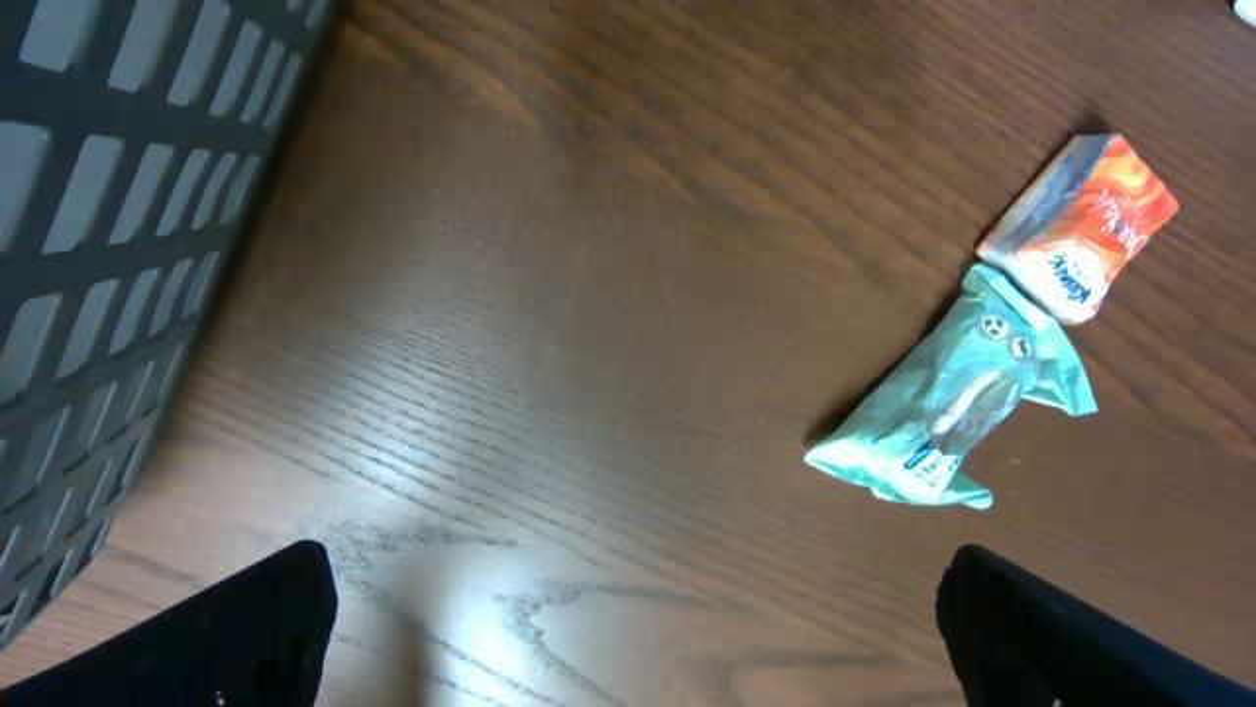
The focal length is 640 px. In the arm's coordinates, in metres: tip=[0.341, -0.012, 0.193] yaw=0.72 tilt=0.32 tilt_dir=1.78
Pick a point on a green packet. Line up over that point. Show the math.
Green packet: at (995, 356)
Where the gripper would land: (560, 349)
Offset right in the image ≈ 0.191 m
Offset up in the image ≈ 0.001 m
Image right, in the arm's axes = (cos(yaw), sin(yaw)) = (cos(0.72), sin(0.72)) = (0.752, 0.659)
Image up, in the arm's axes = (-sin(yaw), cos(yaw)) = (-0.659, 0.752)
Move = offset right × image right + offset up × image up = 0.191 × (0.752, 0.659) + 0.001 × (-0.659, 0.752) = (0.143, 0.127) m
New position = tip + move = (0.341, -0.012) + (0.143, 0.127) = (0.484, 0.115) m
Length of the move = √(0.143² + 0.127²) = 0.191 m
Lined up to begin with (within 0.02 m)? 0.191 ≥ 0.02, so no
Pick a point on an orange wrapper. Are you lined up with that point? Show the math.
Orange wrapper: at (1080, 224)
Where the gripper would land: (560, 349)
Offset right in the image ≈ 0.226 m
Offset up in the image ≈ 0.059 m
Image right, in the arm's axes = (cos(yaw), sin(yaw)) = (cos(0.72), sin(0.72)) = (0.752, 0.659)
Image up, in the arm's axes = (-sin(yaw), cos(yaw)) = (-0.659, 0.752)
Move = offset right × image right + offset up × image up = 0.226 × (0.752, 0.659) + 0.059 × (-0.659, 0.752) = (0.131, 0.193) m
New position = tip + move = (0.341, -0.012) + (0.131, 0.193) = (0.472, 0.181) m
Length of the move = √(0.131² + 0.193²) = 0.233 m
Lined up (within 0.02 m)? 0.233 ≥ 0.02, so no
